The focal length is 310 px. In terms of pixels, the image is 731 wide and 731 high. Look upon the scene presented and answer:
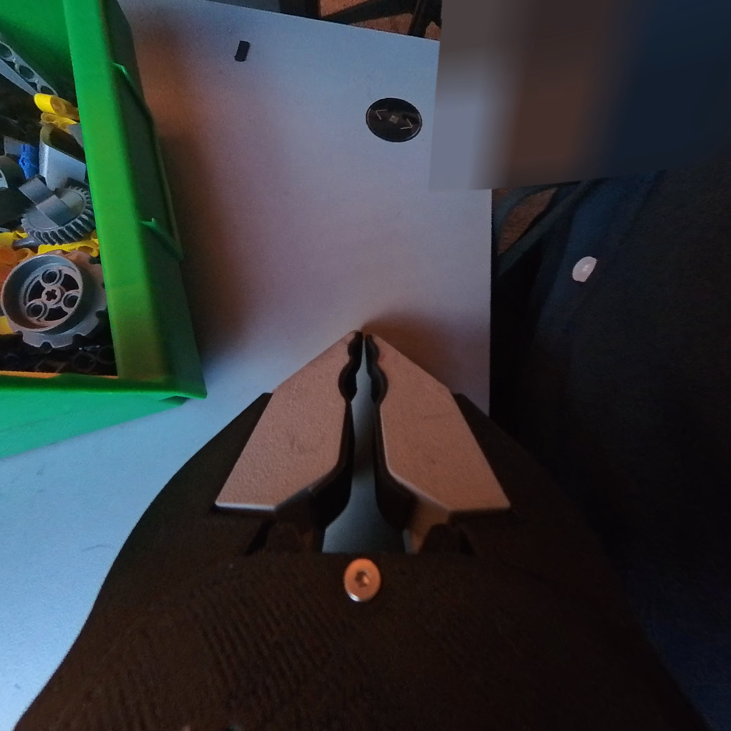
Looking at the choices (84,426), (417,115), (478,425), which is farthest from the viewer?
(417,115)

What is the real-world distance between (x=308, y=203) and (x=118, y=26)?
11.0 centimetres

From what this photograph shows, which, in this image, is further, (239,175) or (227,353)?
(239,175)

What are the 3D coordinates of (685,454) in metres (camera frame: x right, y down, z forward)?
(0.105, 0.029, 0.100)

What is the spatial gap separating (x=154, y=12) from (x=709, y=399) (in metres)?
0.358

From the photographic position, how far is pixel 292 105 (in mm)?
188

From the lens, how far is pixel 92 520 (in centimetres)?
12.7

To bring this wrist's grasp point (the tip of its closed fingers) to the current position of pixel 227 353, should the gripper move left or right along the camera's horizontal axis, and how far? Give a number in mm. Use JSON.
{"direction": "left", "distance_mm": 66}

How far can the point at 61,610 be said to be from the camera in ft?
0.389

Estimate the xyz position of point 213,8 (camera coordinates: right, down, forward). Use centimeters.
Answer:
(-10.1, -23.7, 20.3)

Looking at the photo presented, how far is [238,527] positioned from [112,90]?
16.7 cm

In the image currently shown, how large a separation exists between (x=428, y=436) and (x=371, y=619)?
4.3 centimetres

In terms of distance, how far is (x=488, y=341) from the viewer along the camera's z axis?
0.159 metres

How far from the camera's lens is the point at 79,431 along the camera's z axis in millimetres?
124

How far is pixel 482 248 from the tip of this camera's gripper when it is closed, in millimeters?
86

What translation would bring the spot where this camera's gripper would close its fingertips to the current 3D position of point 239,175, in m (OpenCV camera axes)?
(-0.071, -0.092, 0.021)

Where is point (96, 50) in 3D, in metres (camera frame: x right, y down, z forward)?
(-0.108, -0.127, 0.123)

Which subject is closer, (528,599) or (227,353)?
(528,599)

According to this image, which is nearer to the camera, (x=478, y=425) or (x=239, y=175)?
(x=478, y=425)

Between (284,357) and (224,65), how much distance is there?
0.640ft

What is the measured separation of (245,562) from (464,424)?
60mm

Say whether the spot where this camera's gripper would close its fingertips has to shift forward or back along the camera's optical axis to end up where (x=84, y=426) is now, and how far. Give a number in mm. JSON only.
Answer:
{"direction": "back", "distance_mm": 33}

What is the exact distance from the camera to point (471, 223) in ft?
0.579

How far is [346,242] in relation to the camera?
0.168 metres

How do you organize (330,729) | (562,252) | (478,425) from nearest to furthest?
1. (330,729)
2. (478,425)
3. (562,252)

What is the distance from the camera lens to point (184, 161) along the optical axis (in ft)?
0.568

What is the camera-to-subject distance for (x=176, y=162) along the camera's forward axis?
173 millimetres
